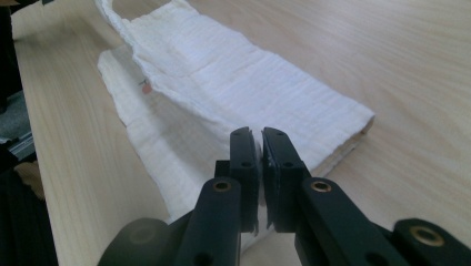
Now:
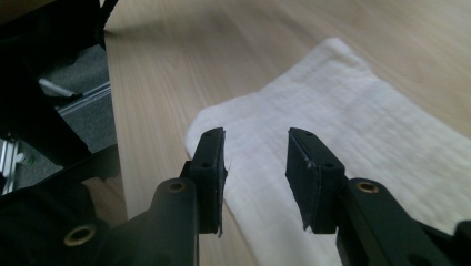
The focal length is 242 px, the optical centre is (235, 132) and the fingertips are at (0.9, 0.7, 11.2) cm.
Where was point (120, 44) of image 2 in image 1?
[30, 50]
